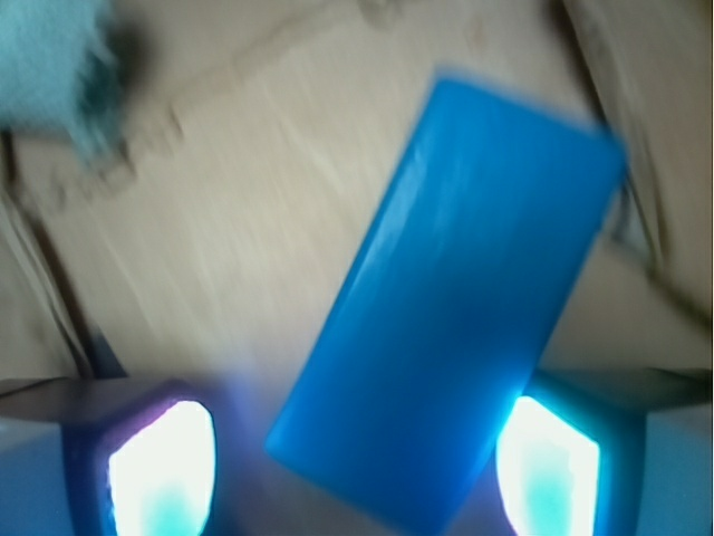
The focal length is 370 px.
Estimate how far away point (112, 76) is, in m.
0.066
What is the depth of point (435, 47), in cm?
6.3
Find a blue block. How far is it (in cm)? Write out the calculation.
Pixel: (446, 300)
Opposite edges: (353, 502), (539, 112)
Apparent span = √((539 - 353)² + (502 - 112)²) = 432 px
True span ≈ 6.2 cm
Depth = focal length × true span / apparent span = 370 × 6.2 / 432 = 5.3 cm
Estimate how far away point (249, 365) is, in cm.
6.7
